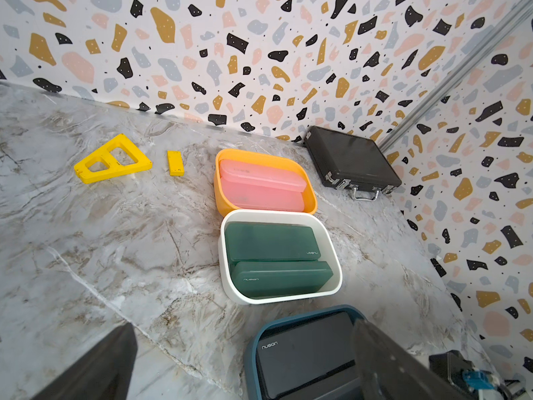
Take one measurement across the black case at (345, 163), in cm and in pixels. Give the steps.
Physical size ≈ 31.2 cm
Edges: (311, 155), (398, 176)
Size in the image = √((398 - 311)² + (176 - 155)²) = 89 px
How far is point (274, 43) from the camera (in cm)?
53.7
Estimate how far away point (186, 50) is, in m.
0.51
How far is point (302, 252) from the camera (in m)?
0.45
